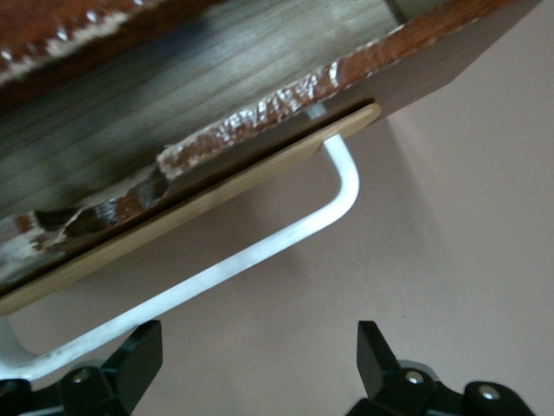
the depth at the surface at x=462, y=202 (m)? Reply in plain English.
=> From the viewpoint of this photo, the surface at x=462, y=202 is 0.285 meters away.
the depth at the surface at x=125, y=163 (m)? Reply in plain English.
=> From the viewpoint of this photo, the surface at x=125, y=163 is 0.204 meters away.
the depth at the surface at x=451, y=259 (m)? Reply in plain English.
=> From the viewpoint of this photo, the surface at x=451, y=259 is 0.280 meters away.
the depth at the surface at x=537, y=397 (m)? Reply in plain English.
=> From the viewpoint of this photo, the surface at x=537, y=397 is 0.267 meters away.
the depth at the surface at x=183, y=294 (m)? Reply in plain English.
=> From the viewpoint of this photo, the surface at x=183, y=294 is 0.137 meters away.
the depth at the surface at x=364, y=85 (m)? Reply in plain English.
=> From the viewpoint of this photo, the surface at x=364, y=85 is 0.111 meters away.
